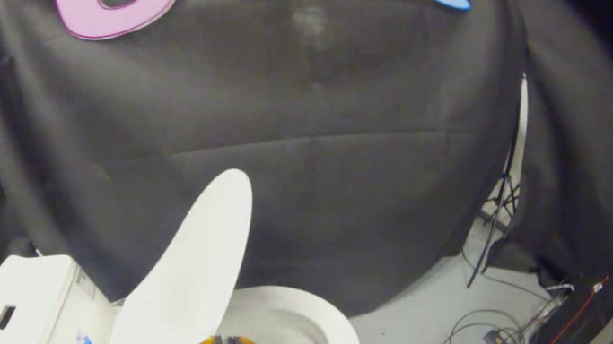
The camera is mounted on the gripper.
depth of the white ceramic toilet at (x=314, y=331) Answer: Approx. 45.5cm.
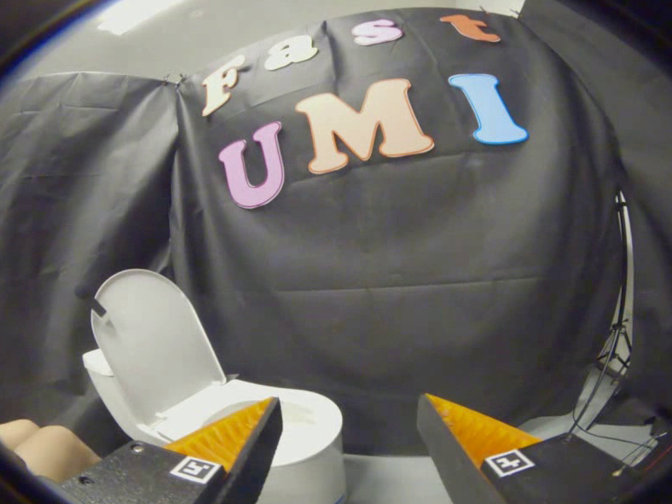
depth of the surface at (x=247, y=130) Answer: Approx. 86.1cm.
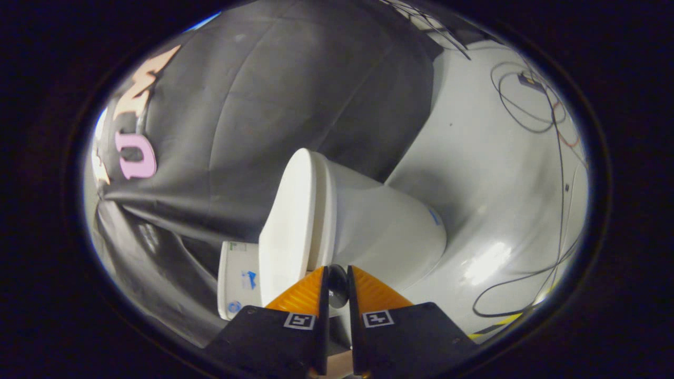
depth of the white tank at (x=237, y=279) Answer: Approx. 38.5cm.
